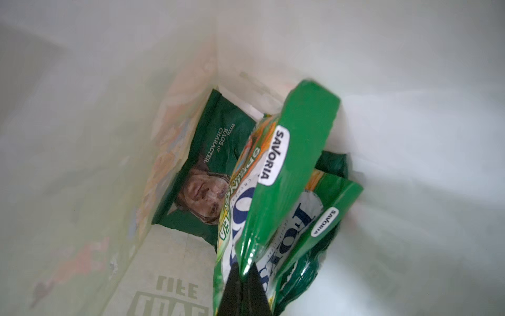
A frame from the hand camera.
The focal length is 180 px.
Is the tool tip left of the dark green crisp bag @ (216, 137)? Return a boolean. False
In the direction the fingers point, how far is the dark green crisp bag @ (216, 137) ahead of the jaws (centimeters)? The forward distance from the fingertips along the gripper's pointing direction to the dark green crisp bag @ (216, 137) is 15.3 cm.
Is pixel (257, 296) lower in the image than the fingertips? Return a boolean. True.
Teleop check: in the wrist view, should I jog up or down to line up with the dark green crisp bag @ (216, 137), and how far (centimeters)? Viewed through the wrist-mounted camera, the dark green crisp bag @ (216, 137) is displaced vertically from the gripper's boresight by 1.8 cm up.
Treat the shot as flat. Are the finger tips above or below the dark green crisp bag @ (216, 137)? The finger tips appear below the dark green crisp bag @ (216, 137) in the shot.
